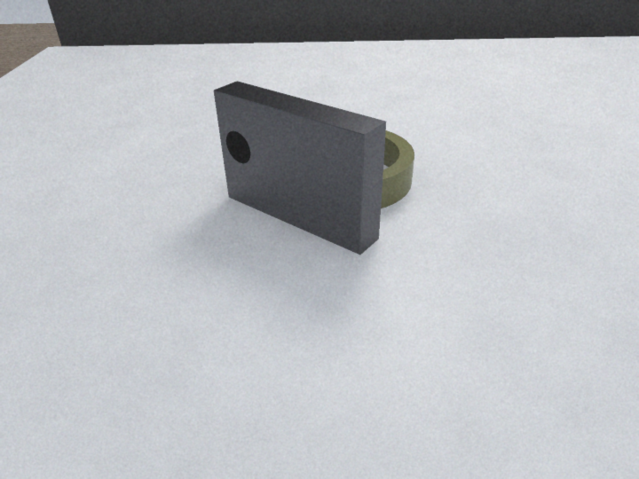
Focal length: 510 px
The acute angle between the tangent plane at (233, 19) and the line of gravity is 0 degrees.
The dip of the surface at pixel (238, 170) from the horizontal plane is 90 degrees.
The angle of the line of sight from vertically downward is 54 degrees.
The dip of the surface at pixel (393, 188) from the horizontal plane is 90 degrees.
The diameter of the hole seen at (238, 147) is 2.3 centimeters.
